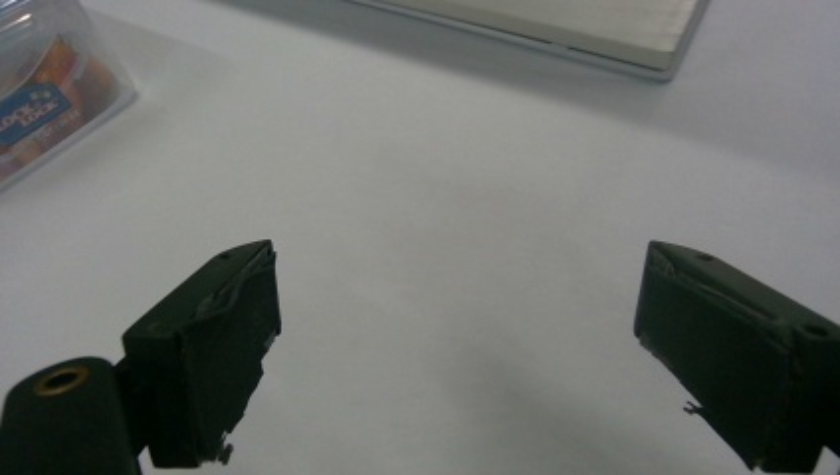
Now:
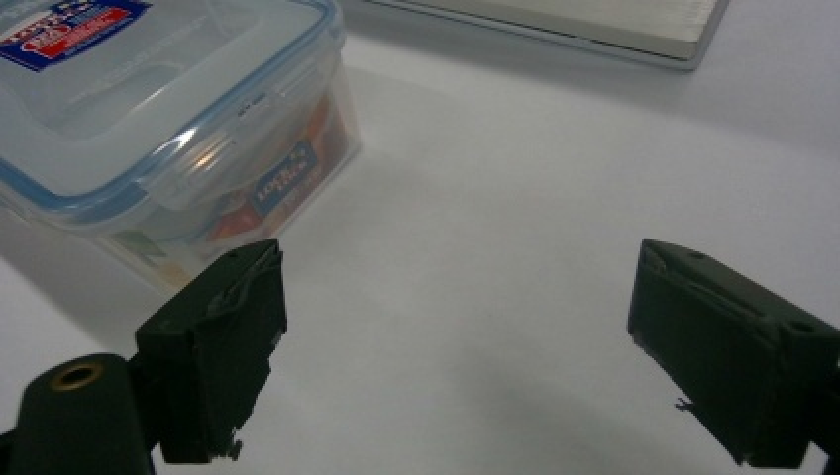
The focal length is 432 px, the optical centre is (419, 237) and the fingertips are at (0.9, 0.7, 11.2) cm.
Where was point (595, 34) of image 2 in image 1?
[571, 41]
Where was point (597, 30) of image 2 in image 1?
[573, 37]
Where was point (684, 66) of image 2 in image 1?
[660, 76]
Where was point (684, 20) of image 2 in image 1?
[661, 30]
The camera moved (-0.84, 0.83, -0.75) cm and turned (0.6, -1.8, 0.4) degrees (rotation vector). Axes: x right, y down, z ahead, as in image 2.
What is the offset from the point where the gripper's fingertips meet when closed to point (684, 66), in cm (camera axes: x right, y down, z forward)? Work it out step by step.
Same point in image 1: (660, 76)
Lens distortion: small
Without the rotation = (660, 76) rotated by (-0.6, 1.8, -0.4) degrees = (676, 77)
Shift in y = 77 - 66 = 11 px
Pixels from centre = 77 - 237 = -160 px
Depth = (focal length × move down - pixels from centre × move ahead) / shift = (432 × 0.83 - (-160) × (-0.75)) / 11 = (358.56 - 120) / 11 = 238.56 / 11 = 21.7 cm
Right of the camera ≈ 13.5 cm
Down from the camera ≈ -8.7 cm
Offset = (right, down, depth) - fingertips = (13.5, -8.7, 21.7) - (0.9, 0.7, 11.2) = (12.6, -9.4, 10.5) cm
Would closing now pinch that exact spot? no
